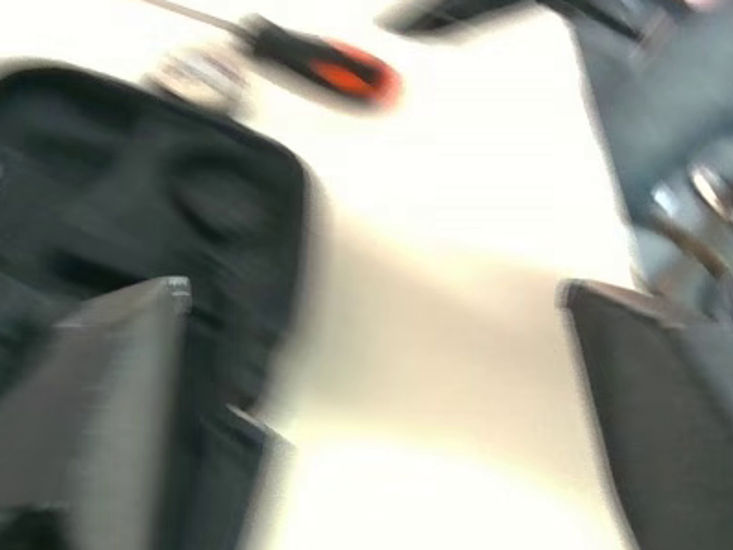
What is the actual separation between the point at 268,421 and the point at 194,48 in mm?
206

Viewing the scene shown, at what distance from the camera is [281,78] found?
1.218 ft

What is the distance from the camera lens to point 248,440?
0.204 m

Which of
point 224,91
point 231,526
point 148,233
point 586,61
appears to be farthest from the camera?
point 586,61

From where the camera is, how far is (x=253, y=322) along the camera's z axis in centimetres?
23.4

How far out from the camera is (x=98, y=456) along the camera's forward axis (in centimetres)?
6.8

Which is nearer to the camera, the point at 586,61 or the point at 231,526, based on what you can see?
the point at 231,526

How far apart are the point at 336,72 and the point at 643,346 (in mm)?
320

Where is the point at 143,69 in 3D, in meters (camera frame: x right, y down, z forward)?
(-0.102, -0.094, 0.324)

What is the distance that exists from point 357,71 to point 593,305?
12.18 inches

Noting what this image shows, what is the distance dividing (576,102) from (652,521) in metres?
0.442

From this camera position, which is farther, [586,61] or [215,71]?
[586,61]

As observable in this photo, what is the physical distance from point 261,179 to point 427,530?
0.139m

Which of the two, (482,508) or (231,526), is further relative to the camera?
(482,508)

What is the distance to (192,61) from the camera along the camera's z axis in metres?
0.343

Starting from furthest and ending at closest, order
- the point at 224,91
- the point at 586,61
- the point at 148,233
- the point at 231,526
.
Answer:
the point at 586,61, the point at 224,91, the point at 148,233, the point at 231,526

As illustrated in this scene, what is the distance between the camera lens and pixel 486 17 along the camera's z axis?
0.893ft

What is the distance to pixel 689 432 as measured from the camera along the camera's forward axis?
0.249ft

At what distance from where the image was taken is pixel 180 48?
1.135ft

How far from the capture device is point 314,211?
281 mm

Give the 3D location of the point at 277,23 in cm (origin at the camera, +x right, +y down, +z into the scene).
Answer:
(-5.0, -14.1, 40.3)

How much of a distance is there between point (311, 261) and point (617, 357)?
0.181 m

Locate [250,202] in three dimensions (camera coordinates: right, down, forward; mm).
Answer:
(-44, -27, 269)
